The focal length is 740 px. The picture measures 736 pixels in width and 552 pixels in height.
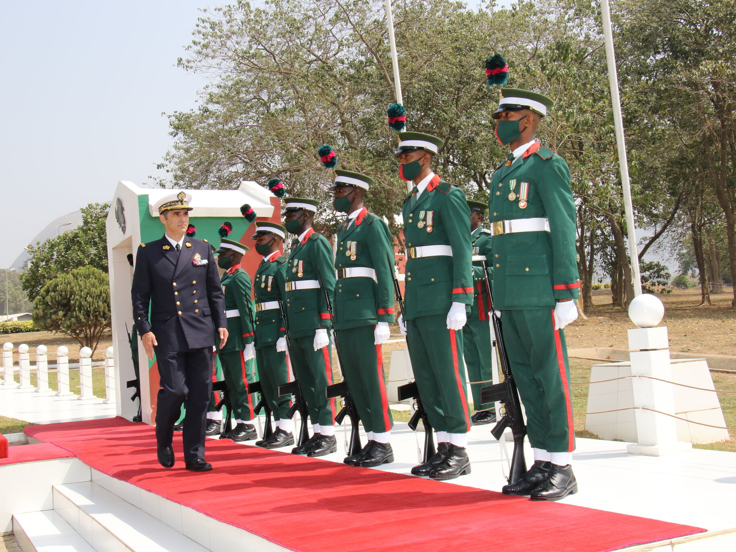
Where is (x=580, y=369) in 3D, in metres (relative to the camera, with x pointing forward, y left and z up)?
(13.33, -3.80, -1.67)

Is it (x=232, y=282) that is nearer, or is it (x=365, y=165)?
(x=232, y=282)

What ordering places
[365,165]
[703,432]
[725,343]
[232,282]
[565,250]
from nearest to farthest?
[565,250] → [703,432] → [232,282] → [725,343] → [365,165]

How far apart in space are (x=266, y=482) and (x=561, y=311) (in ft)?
6.63

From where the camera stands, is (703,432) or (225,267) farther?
(225,267)

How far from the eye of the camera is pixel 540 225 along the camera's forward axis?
3687mm

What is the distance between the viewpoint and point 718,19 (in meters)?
22.3

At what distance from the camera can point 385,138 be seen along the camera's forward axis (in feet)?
72.5

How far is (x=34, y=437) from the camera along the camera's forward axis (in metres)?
7.44

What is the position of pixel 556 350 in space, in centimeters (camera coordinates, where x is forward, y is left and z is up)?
(363, -91, -36)

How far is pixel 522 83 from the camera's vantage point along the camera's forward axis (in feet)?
66.3

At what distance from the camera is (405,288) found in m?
4.34

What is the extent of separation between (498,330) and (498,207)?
0.68 m

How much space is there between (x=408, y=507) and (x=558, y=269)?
1.32 metres

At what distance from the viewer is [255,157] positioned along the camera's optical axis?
21.9 meters

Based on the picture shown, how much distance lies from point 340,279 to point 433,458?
137cm

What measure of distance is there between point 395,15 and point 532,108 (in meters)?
19.4

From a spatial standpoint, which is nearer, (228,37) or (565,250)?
(565,250)

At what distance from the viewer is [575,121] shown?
756 inches

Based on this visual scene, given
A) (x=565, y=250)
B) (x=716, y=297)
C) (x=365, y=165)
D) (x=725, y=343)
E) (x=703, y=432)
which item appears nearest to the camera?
(x=565, y=250)

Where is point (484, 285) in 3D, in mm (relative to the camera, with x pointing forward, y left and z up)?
(6578, -1025, -85)

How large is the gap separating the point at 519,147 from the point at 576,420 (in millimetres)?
5213

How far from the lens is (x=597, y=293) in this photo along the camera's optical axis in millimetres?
59767
